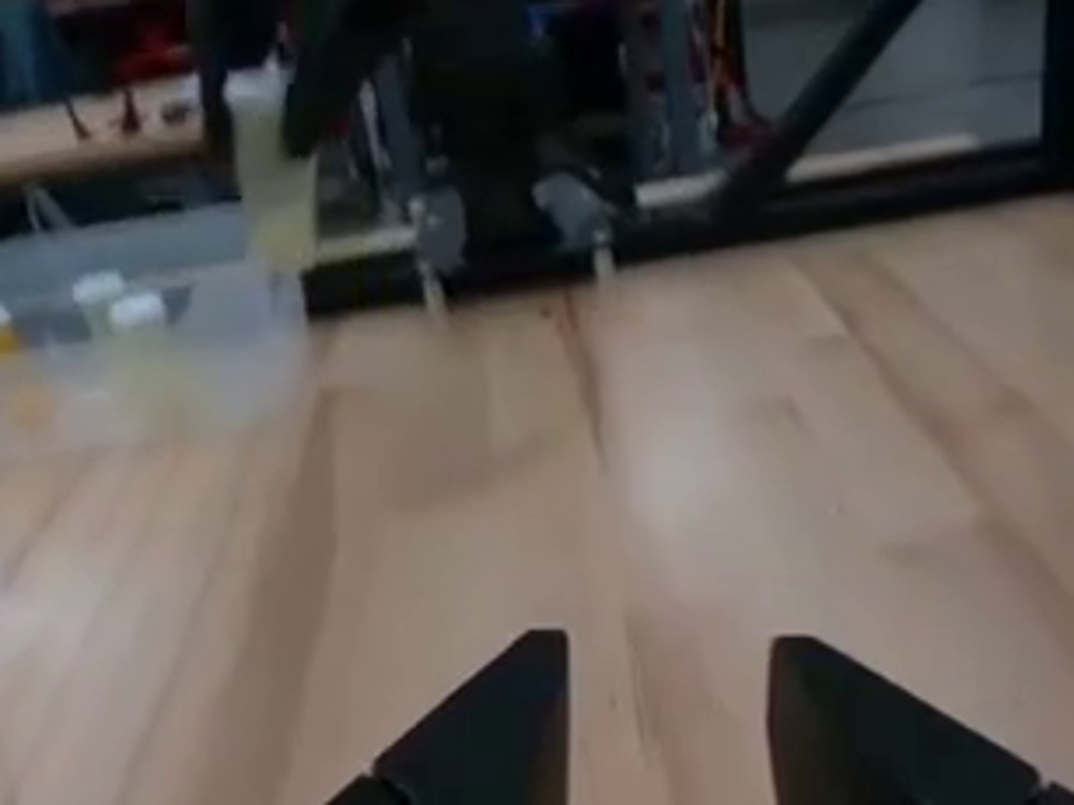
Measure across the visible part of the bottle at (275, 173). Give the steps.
True size ≈ 6.8 cm
Opposite edges: (255, 70), (295, 269)
Apparent size = sqrt((295 - 255)^2 + (269 - 70)^2) = 203 px
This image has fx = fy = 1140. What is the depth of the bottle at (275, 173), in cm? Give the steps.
Depth = focal length * true size / apparent size = 1140 * 6.8 / 203 = 38.2 cm
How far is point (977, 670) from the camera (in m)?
0.338
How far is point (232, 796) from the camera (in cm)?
33.4
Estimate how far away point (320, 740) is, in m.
0.351
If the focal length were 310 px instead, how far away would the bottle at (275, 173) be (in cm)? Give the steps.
Depth = focal length * true size / apparent size = 310 * 6.8 / 203 = 10.4 cm
